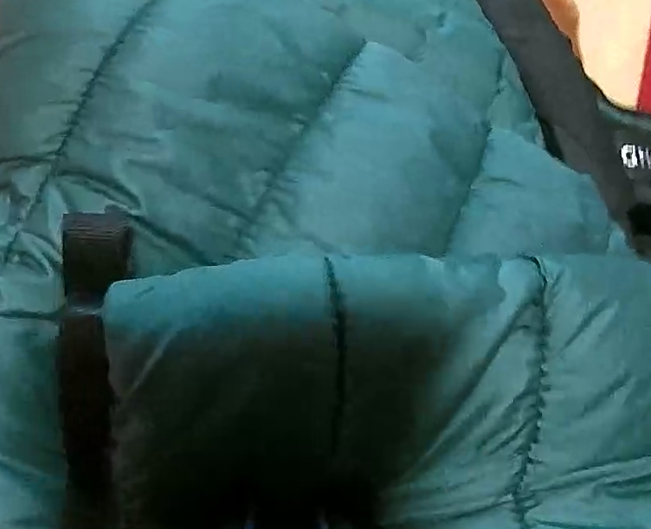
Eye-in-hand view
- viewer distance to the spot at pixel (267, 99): 131 millimeters
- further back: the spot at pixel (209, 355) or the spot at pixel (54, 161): the spot at pixel (54, 161)
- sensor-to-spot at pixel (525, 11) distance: 199 millimeters
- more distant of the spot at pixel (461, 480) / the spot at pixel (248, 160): the spot at pixel (248, 160)
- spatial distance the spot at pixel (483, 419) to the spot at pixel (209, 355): 61 millimeters
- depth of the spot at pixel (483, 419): 108 millimeters
